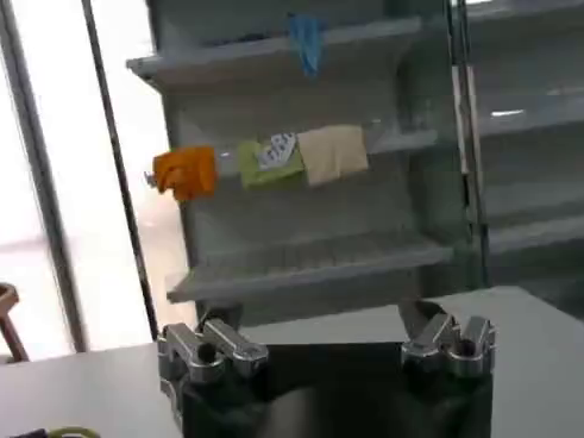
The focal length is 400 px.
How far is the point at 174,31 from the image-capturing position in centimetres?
157.9

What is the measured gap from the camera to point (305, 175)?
118.4 centimetres

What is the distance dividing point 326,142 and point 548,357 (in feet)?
2.836

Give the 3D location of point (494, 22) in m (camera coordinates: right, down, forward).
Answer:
(0.638, -0.619, 1.207)

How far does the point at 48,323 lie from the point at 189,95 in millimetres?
1311

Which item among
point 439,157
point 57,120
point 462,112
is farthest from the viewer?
point 57,120

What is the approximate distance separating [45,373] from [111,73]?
1471 mm

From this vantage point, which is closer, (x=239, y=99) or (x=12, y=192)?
(x=239, y=99)

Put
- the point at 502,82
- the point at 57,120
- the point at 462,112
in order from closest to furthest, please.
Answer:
the point at 462,112, the point at 502,82, the point at 57,120

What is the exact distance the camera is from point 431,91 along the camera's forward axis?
1.219 metres

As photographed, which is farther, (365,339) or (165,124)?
(165,124)

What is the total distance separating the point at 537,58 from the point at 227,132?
4.063ft

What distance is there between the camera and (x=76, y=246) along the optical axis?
187.6 centimetres

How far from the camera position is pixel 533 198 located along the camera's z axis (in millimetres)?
1528

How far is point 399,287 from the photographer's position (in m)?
1.565

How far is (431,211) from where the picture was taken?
57.88 inches

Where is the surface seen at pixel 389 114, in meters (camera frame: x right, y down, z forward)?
(0.385, -0.408, 1.536)

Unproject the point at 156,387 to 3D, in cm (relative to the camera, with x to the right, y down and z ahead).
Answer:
(-17.9, 22.3, 52.5)

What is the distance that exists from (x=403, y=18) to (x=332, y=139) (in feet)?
1.458

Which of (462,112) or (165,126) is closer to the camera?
(462,112)

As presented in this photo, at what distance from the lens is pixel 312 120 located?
1555 mm

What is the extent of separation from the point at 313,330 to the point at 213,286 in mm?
671

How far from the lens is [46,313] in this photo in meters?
1.941
